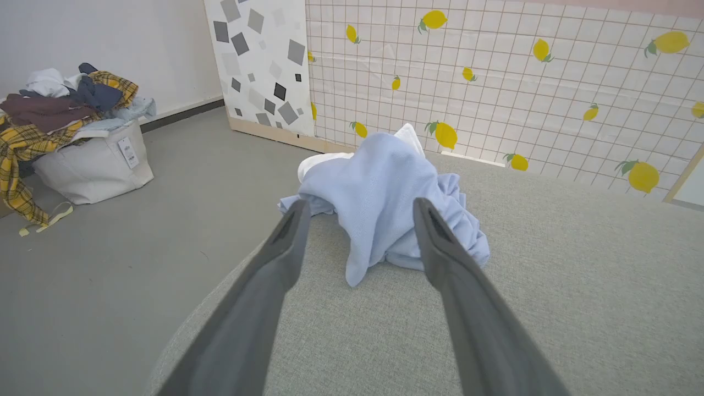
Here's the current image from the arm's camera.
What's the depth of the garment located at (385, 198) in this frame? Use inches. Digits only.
9.7

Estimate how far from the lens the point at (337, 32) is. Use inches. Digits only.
38.7

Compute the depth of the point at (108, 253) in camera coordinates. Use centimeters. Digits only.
82.6

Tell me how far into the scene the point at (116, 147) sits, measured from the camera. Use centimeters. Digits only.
96.9

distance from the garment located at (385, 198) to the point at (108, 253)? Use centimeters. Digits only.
100.3

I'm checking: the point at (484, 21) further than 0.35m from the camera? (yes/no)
yes

